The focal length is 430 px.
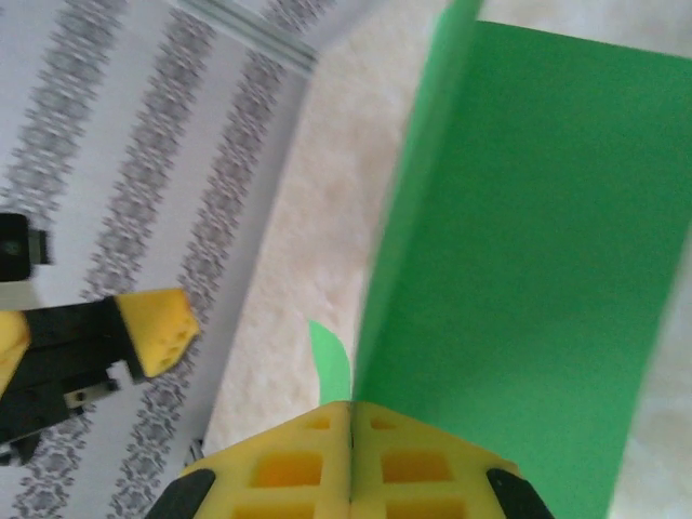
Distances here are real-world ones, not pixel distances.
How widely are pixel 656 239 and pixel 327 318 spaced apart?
0.366 m

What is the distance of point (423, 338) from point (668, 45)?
9.11 inches

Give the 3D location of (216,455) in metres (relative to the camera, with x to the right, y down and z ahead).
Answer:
(-0.021, 0.031, 0.069)

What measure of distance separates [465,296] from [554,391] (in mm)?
38

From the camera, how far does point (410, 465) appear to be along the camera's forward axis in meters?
0.072

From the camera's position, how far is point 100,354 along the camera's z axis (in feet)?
0.888

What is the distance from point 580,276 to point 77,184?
28.33 inches

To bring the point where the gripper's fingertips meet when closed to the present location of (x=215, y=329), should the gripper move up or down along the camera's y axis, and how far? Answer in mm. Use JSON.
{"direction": "down", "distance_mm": 81}

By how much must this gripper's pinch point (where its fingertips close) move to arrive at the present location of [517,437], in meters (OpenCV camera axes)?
(0.049, 0.015, 0.029)

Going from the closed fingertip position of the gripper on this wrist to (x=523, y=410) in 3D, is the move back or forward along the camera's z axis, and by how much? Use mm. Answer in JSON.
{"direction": "forward", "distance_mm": 29}

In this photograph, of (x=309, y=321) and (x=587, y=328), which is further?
(x=309, y=321)

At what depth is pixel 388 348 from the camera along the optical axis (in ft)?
0.390

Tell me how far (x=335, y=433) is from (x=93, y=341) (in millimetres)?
252

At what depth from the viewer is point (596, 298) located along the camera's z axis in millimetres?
122

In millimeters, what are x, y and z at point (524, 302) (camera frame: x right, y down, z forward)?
(51, 11, 121)

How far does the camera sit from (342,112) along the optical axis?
0.585 metres

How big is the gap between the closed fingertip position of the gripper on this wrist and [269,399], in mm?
469

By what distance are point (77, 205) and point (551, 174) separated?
708 mm

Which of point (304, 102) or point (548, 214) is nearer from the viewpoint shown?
point (548, 214)

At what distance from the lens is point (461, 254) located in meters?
0.121

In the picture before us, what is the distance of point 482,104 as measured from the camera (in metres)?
0.122

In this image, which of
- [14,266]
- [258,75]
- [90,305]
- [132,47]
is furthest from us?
[258,75]

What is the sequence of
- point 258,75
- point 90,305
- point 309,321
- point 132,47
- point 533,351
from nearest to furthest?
point 533,351
point 90,305
point 309,321
point 132,47
point 258,75

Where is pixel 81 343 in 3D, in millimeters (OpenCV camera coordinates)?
(-166, 50, 264)

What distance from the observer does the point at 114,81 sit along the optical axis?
65.8 centimetres

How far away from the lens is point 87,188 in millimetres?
651

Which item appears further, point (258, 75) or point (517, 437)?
point (258, 75)
